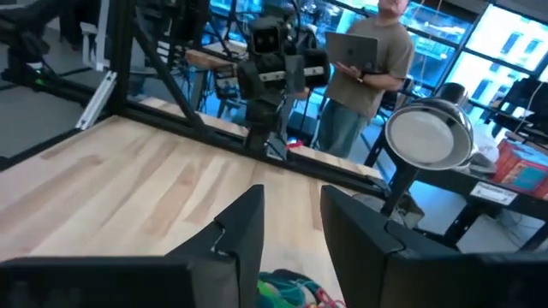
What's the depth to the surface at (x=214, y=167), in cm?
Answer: 62.6 centimetres
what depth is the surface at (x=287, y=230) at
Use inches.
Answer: 20.4 inches
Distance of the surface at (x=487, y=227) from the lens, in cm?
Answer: 258.5 centimetres
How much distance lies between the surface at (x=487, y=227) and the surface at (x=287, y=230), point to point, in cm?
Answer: 291.6 centimetres
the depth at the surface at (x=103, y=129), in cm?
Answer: 62.0 centimetres
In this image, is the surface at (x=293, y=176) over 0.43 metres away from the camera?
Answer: Yep
